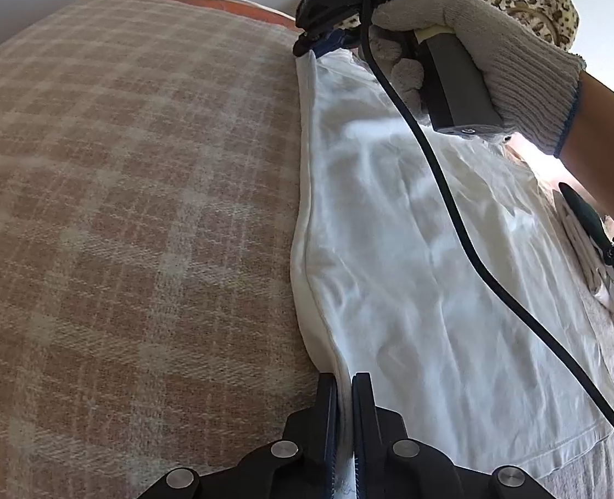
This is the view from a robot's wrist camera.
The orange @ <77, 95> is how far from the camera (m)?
The camera can't see the orange from here.
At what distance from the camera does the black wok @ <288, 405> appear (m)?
I don't see the black wok anywhere in the frame.
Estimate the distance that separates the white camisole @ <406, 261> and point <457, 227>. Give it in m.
Approximately 0.066 meters
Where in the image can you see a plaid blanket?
<104, 206>
